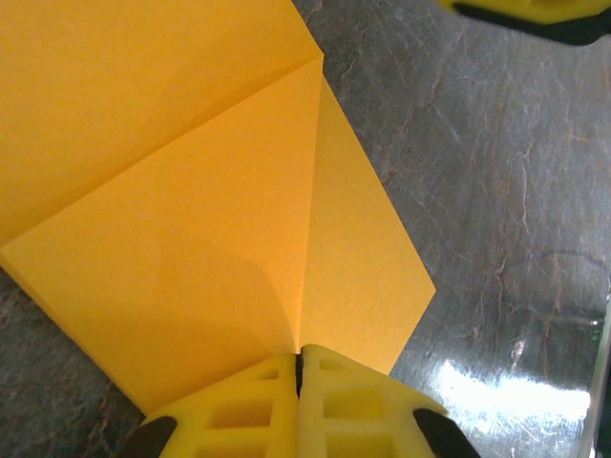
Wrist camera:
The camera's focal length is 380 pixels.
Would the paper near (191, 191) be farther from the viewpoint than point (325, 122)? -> No
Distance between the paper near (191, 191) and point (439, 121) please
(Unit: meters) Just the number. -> 0.118
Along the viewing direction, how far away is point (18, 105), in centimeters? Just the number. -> 6.3
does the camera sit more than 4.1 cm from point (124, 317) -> Yes
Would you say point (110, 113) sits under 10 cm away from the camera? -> Yes
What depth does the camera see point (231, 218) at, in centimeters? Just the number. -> 8.7
